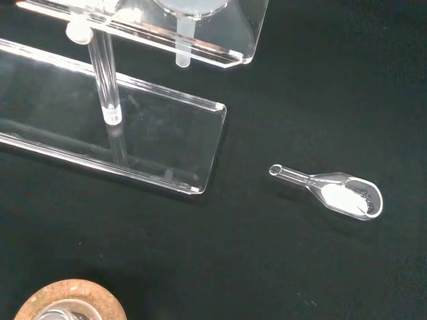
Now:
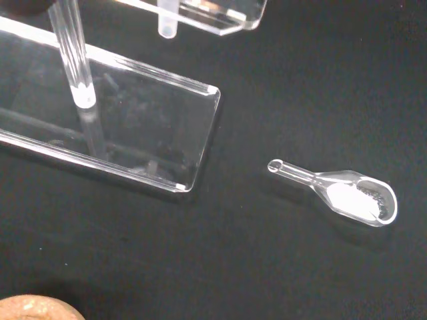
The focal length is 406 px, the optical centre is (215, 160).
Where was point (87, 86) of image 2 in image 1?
[115, 106]
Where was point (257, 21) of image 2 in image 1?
[251, 57]
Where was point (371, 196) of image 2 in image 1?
[360, 194]
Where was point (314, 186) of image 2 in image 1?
[309, 186]
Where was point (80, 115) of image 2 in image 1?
[108, 130]
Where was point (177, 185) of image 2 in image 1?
[191, 188]
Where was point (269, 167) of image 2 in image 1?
[270, 171]
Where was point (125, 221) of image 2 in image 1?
[148, 218]
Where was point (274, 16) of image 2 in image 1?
[271, 41]
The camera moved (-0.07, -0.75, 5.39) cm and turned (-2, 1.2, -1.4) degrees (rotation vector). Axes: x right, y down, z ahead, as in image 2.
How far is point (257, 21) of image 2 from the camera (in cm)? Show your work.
Same point in image 1: (251, 57)
Lens distortion: small
Corrected for the turn = (251, 57) rotated by (2, -1.2, 1.4) degrees = (245, 43)
Disparity in y = 43 - 21 = 22 px
Pixels from centre = 43 - 160 = -117 px
Depth = (focal length * move down - pixels from centre * move ahead) / disparity = (406 * (-0.75) - (-117) * 5.39) / 22 = (-304.5 - (-630.63)) / 22 = 326.13 / 22 = 14.8 cm
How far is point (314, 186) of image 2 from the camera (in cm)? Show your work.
Same point in image 1: (309, 186)
Lens distortion: small
Corrected for the turn = (309, 186) rotated by (2, -1.2, 1.4) degrees = (299, 174)
Disparity in x = 299 - 314 = -15 px
Pixels from centre = 299 - 215 = 84 px
Depth = (focal length * move right - pixels from centre * move ahead) / disparity = (406 * (-0.07) - 84 * 5.39) / (-15) = (-28.42 - 452.76) / (-15) = -481.18 / (-15) = 32.1 cm
